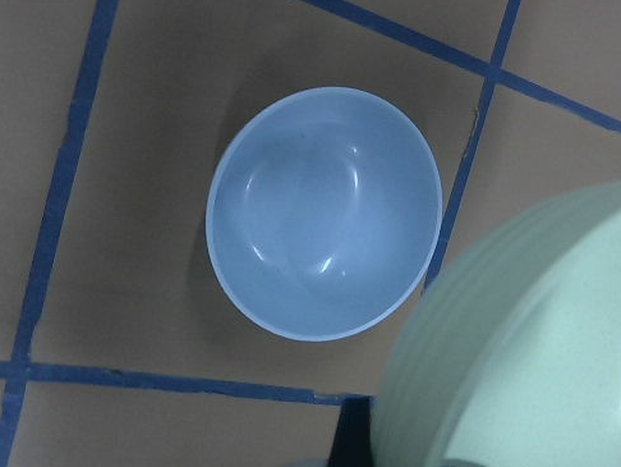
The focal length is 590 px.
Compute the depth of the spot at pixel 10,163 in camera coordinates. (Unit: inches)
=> ~11.9 in.
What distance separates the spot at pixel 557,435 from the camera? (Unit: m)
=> ~0.170 m.
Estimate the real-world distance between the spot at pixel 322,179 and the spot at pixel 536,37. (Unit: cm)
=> ~18.7 cm.
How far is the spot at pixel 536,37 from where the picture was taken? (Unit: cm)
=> ~40.3 cm.
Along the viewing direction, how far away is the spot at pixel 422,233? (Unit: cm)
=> ~34.5 cm.
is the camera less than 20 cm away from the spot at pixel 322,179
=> No.
